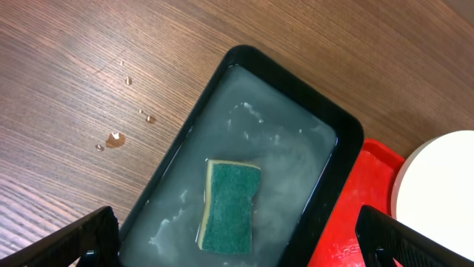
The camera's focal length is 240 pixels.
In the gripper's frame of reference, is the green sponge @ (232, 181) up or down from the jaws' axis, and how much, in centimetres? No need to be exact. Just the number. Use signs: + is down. 8
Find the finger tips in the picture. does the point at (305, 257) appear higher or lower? lower
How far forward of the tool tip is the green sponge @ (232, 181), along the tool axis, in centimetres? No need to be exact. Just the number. 13
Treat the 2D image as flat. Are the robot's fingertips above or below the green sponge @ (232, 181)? below
